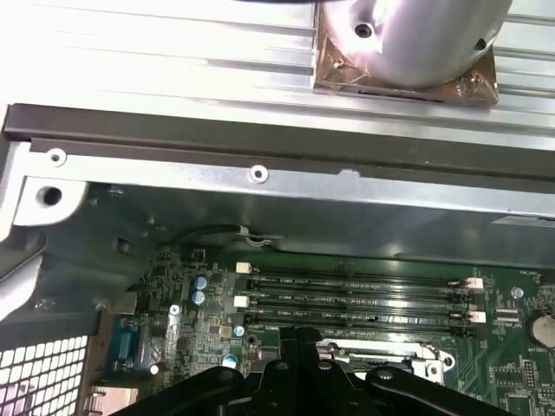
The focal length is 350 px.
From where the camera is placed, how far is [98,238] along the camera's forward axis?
123mm

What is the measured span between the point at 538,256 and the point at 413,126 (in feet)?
0.45

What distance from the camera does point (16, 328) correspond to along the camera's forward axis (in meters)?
0.12

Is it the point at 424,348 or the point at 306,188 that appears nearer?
the point at 306,188

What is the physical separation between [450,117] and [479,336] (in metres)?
0.18

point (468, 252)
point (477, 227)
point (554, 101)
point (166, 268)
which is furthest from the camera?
point (554, 101)

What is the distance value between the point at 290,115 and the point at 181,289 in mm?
159

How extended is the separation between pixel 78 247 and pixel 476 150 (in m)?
0.12

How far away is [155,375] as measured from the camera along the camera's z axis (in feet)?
0.68

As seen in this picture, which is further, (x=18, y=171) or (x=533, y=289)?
(x=533, y=289)

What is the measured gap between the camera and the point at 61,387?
15.6 cm

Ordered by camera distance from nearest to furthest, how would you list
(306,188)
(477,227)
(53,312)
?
(306,188), (53,312), (477,227)

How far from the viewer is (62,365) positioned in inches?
6.11

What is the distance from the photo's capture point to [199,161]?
8.7 centimetres

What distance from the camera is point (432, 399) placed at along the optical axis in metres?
0.10

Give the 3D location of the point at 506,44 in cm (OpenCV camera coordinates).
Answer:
(21.4, -15.5, 31.4)

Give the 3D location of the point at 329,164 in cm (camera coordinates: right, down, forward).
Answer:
(1.4, -1.2, 8.7)

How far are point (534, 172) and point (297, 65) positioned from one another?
242mm

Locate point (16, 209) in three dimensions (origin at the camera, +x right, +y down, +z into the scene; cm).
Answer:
(-6.6, -0.1, 8.7)

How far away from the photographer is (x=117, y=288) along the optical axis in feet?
0.52

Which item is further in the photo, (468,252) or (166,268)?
(166,268)

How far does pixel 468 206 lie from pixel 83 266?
124mm

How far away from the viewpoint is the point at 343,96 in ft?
0.95
